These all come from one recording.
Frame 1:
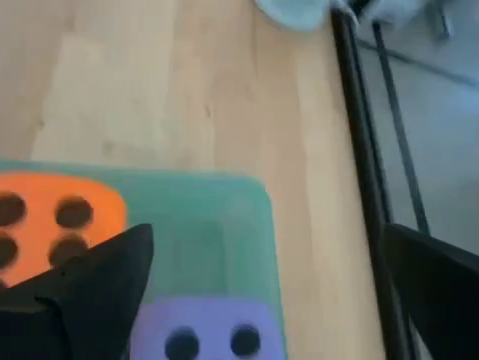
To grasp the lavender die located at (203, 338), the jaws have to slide left.
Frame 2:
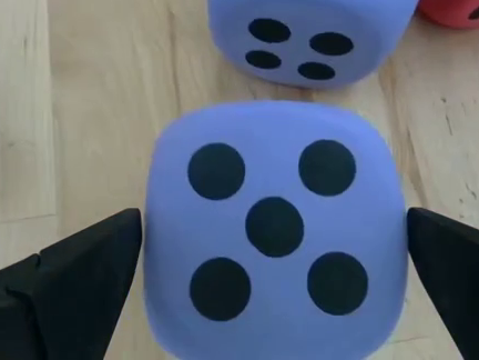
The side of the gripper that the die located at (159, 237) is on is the left.
